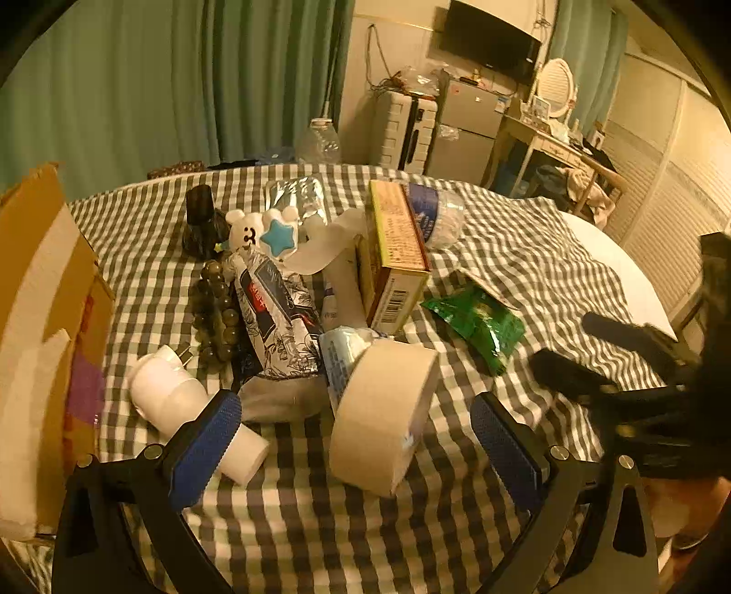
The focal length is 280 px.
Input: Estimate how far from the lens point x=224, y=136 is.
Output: 146.8 cm.
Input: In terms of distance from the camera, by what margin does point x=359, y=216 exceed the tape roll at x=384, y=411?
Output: 18.4 cm.
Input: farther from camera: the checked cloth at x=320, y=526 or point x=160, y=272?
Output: Point x=160, y=272.
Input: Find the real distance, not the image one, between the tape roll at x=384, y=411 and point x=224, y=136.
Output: 203.6 cm.
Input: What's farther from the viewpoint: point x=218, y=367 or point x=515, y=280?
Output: Point x=515, y=280.
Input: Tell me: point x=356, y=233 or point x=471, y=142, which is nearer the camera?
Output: Point x=356, y=233.
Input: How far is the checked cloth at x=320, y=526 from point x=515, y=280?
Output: 27.2 cm.
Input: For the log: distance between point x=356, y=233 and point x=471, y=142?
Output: 152.4 cm.
